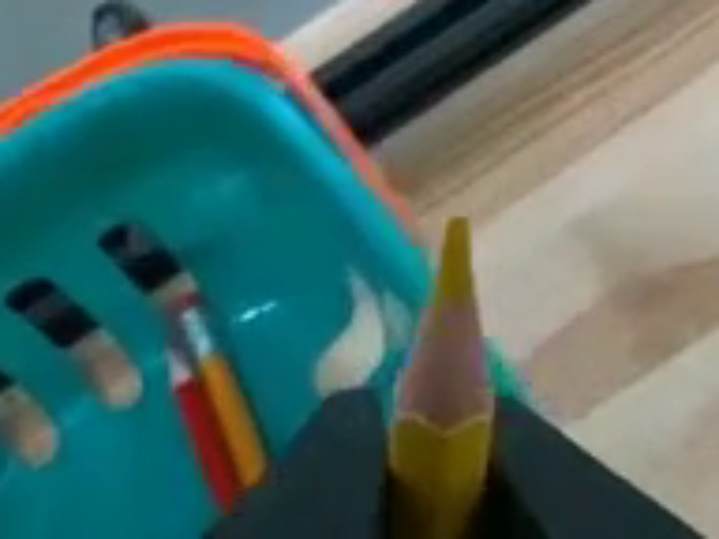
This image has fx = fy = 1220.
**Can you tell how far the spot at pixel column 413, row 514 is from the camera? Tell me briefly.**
Estimated at 9.3 cm.

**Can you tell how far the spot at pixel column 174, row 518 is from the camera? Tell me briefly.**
Estimated at 31.1 cm.

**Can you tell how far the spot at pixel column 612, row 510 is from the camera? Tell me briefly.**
Estimated at 8.2 cm.

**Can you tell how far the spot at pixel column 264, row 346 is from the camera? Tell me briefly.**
Estimated at 31.2 cm.

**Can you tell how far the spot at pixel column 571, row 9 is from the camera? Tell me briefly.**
Estimated at 34.4 cm.

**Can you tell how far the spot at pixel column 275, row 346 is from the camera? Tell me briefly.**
Estimated at 31.2 cm.

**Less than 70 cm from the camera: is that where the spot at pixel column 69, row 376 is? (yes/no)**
yes

